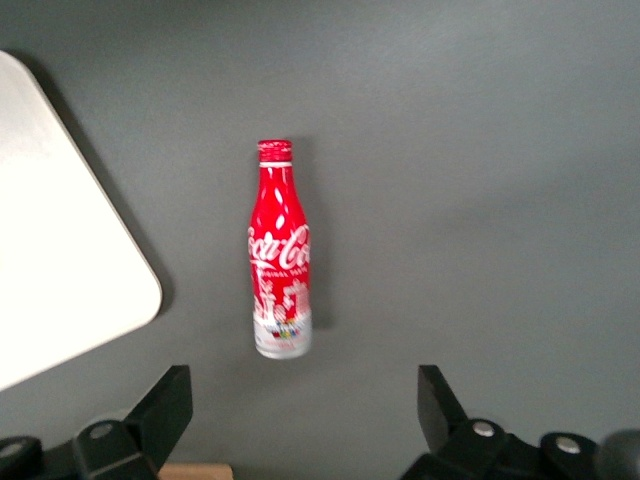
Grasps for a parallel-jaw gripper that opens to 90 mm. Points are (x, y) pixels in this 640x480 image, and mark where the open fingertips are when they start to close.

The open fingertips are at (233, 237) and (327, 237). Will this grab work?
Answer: Yes

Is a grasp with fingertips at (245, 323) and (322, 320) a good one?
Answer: No

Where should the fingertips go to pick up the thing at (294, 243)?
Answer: [[240, 249], [321, 248]]

